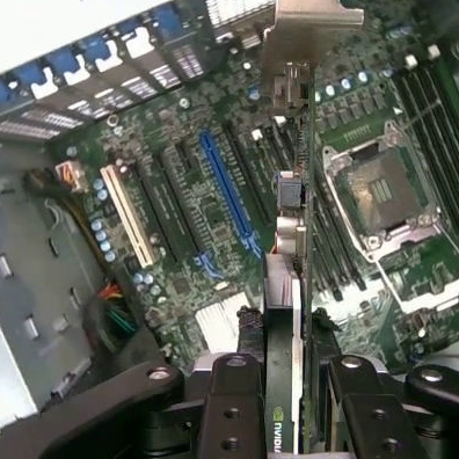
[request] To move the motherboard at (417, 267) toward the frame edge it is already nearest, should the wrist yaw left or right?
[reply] Left.
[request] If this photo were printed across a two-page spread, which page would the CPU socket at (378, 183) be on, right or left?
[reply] Right.
